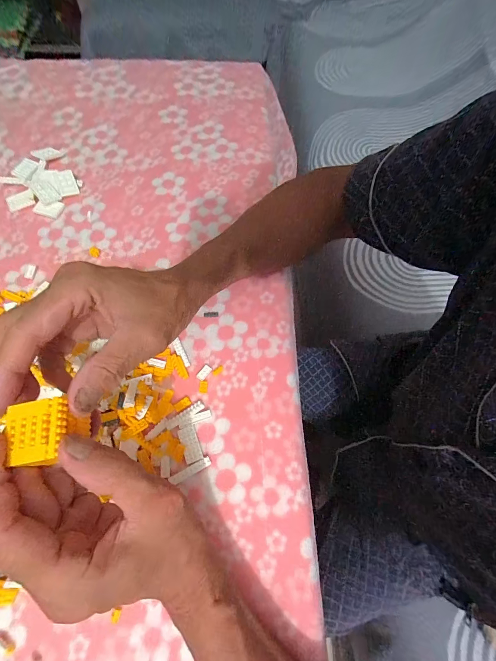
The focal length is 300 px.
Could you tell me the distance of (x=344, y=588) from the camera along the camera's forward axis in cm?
40.6

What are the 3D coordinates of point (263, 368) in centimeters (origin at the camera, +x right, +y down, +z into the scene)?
(1.5, 4.1, 30.5)

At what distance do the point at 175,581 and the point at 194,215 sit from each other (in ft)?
1.230

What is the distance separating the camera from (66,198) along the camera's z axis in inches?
15.39

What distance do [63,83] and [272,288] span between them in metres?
0.518

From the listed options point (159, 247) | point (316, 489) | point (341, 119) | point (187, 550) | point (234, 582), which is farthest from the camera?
point (341, 119)

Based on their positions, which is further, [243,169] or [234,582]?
[243,169]

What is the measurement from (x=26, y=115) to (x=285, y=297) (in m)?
0.497

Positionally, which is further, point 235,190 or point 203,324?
point 235,190

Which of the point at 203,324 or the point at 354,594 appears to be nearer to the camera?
the point at 203,324

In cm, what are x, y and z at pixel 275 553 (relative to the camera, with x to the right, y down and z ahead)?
(2.2, 18.5, 23.3)

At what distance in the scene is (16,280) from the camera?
13.39 inches

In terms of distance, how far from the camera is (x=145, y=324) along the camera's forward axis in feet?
0.638

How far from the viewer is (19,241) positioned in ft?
1.203

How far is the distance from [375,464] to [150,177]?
21.84 inches

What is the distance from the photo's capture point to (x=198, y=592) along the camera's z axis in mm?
167

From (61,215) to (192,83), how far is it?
32.3cm

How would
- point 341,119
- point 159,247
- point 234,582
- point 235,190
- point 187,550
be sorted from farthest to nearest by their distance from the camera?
1. point 341,119
2. point 235,190
3. point 159,247
4. point 234,582
5. point 187,550

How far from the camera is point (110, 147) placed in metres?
0.443

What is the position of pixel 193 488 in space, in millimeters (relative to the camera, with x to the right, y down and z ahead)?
(-48, 142, 252)

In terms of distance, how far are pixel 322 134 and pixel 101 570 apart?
117.7 cm

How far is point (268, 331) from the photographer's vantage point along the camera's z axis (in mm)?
326

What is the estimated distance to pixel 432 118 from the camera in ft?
3.543
